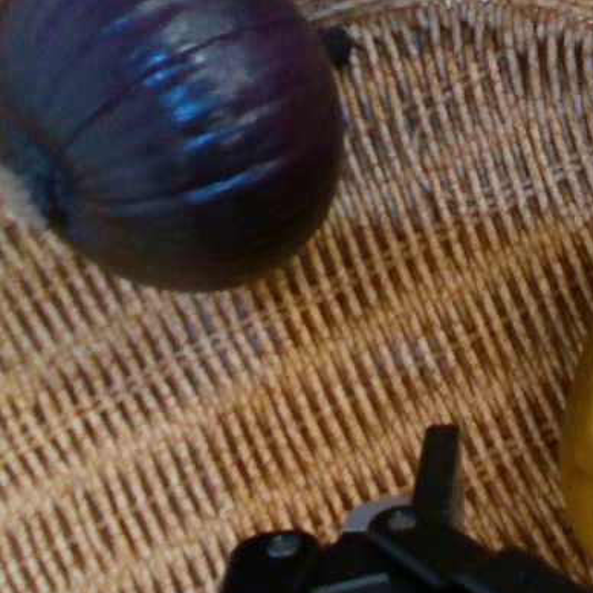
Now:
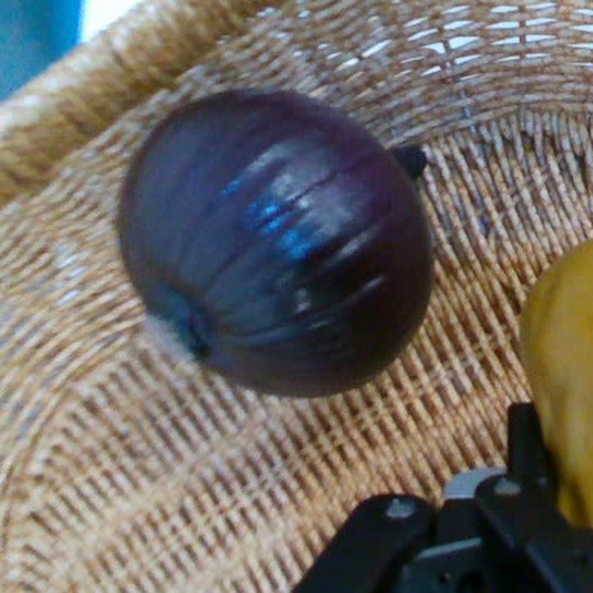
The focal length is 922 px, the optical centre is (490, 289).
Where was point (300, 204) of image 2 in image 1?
[194, 57]
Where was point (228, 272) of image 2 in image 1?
[101, 124]
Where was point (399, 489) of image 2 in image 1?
[288, 402]
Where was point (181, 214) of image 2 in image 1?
[47, 47]
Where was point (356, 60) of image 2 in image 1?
out of view
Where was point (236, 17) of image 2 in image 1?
out of view
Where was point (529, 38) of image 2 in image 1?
out of view
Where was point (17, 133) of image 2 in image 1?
out of view
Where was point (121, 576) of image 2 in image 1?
out of view
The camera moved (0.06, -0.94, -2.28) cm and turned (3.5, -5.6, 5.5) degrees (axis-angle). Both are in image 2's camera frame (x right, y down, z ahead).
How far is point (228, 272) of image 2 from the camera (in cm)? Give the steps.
Match in image 1: (101, 124)
Lens distortion: small
With the camera's turn undone = (101, 124) rotated by (-3.5, 5.6, -5.5) degrees = (195, 218)
Shift in y = 218 - 272 = -54 px
Pixels from centre = 218 - 289 = -71 px
Depth = (focal length × move down - pixels from centre × move ahead) / shift = (922 × (-0.94) - (-71) × (-2.28)) / (-54) = (-866.68 - 161.88) / (-54) = -1028.56 / (-54) = 19.0 cm
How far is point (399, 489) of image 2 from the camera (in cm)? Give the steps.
Match in image 1: (288, 402)
Lens distortion: small
With the camera's turn undone = (288, 402) rotated by (-3.5, 5.6, -5.5) degrees = (393, 472)
Shift in y = 472 - 489 = -17 px
Pixels from centre = 472 - 289 = 183 px
Depth = (focal length × move down - pixels from centre × move ahead) / shift = (922 × (-0.94) - 183 × (-2.28)) / (-17) = (-866.68 - (-417.24)) / (-17) = -449.44 / (-17) = 26.4 cm
